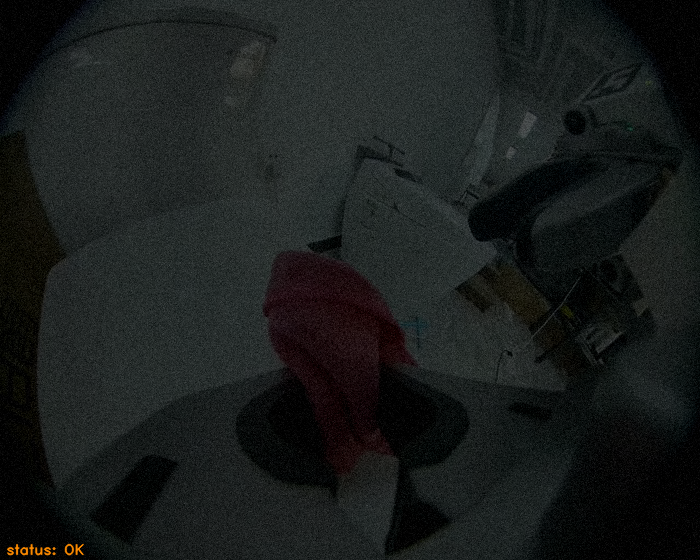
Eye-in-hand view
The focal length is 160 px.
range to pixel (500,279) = 120.3 cm
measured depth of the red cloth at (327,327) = 7.0 cm
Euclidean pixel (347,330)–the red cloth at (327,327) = 0.9 cm
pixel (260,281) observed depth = 15.9 cm
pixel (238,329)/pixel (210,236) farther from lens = Pixel (210,236)
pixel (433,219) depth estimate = 49.6 cm
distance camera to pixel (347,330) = 7.2 cm
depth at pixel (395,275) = 70.4 cm
